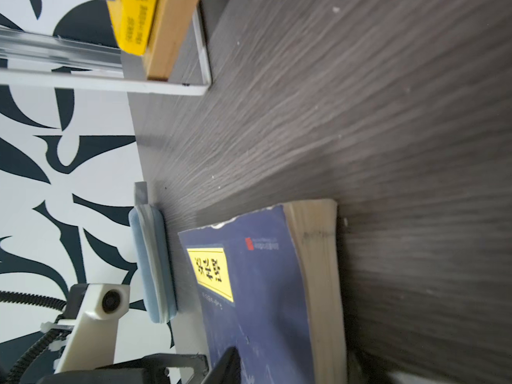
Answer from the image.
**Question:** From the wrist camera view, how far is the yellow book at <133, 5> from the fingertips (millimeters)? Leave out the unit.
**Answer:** 142

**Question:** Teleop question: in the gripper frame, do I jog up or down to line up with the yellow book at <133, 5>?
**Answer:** up

